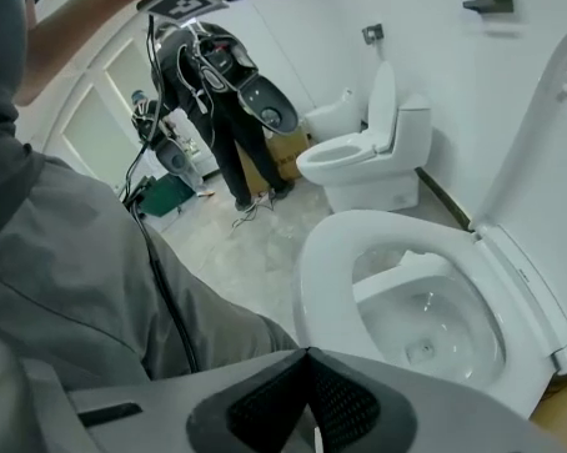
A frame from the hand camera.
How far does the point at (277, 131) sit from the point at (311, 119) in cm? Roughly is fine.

97 cm

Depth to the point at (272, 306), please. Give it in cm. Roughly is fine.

92 cm

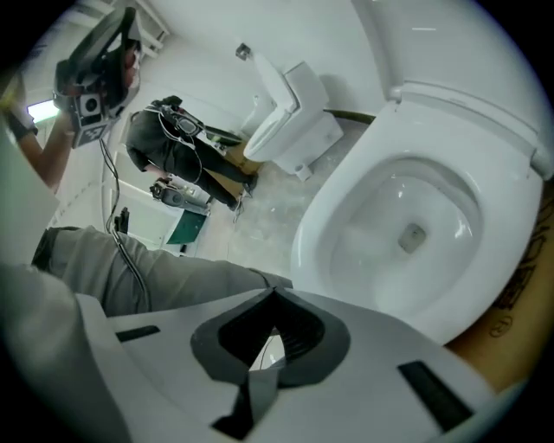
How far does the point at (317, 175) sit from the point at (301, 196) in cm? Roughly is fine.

20 cm

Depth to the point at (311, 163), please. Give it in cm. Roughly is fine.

98 cm

